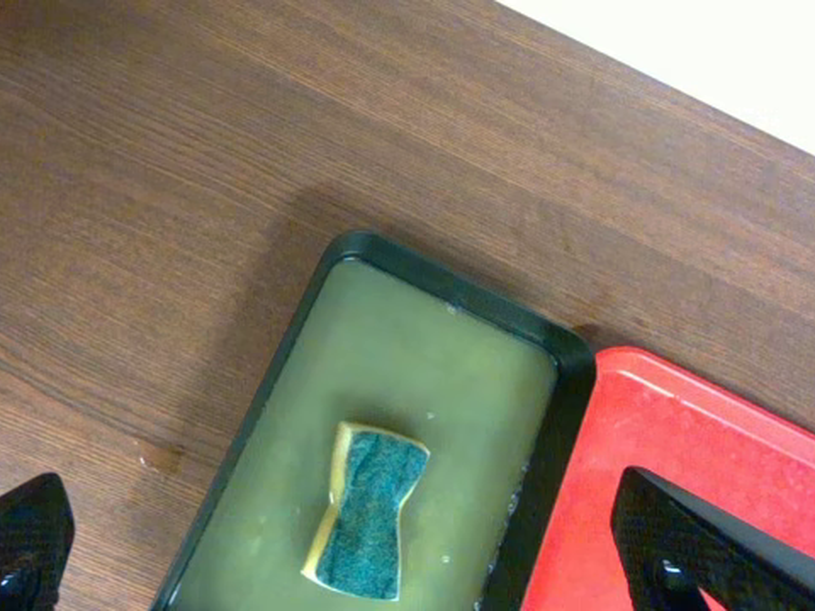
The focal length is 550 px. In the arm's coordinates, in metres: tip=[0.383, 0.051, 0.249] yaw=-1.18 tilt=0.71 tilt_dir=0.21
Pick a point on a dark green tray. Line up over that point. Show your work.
Dark green tray: pixel (264, 391)
Where the gripper would land: (279, 456)
Gap right in the picture ≈ -0.011 m
Gap up in the picture ≈ 0.039 m
Picture right, in the arm's axes = (cos(yaw), sin(yaw)) = (cos(-1.18), sin(-1.18)) = (0.381, -0.925)
Picture up, in the arm's axes = (-sin(yaw), cos(yaw)) = (0.925, 0.381)
Move = gap right × picture right + gap up × picture up = -0.011 × (0.381, -0.925) + 0.039 × (0.925, 0.381) = (0.032, 0.025) m
Target = tip + move = (0.383, 0.051) + (0.032, 0.025) = (0.415, 0.076) m
Distance to move = √(0.032² + 0.025²) = 0.041 m
Lined up already (within 0.02 m)? 0.041 ≥ 0.02, so no
